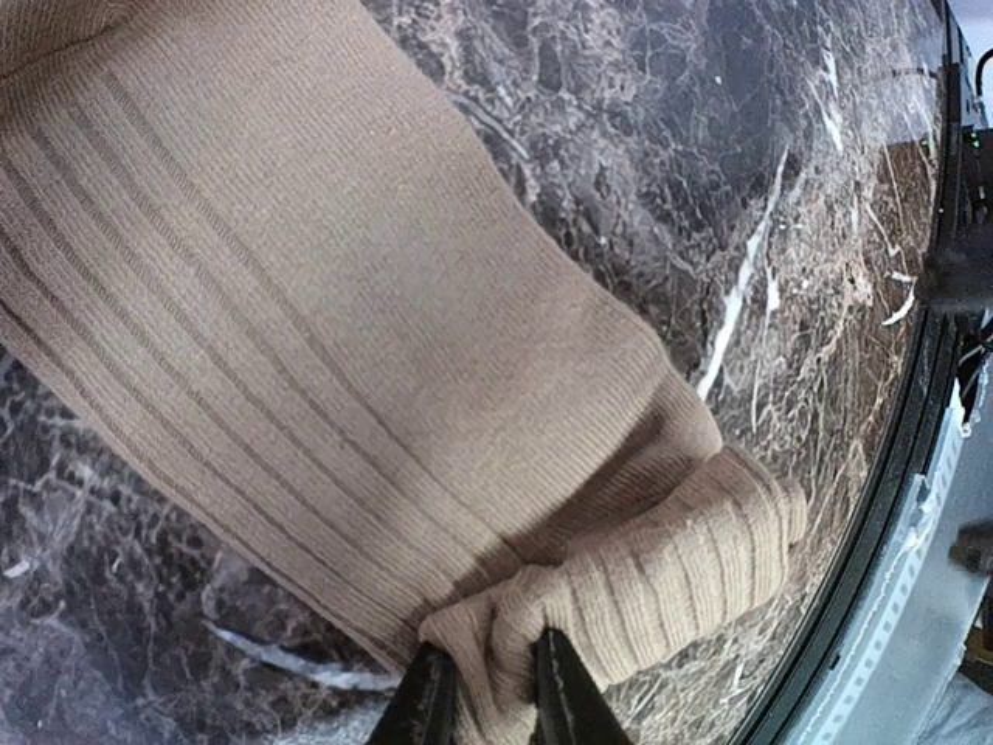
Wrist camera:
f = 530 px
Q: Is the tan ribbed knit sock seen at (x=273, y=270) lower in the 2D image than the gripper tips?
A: No.
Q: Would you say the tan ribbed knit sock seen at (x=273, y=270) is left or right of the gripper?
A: Left.
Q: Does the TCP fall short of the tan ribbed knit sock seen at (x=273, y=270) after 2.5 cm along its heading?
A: No.
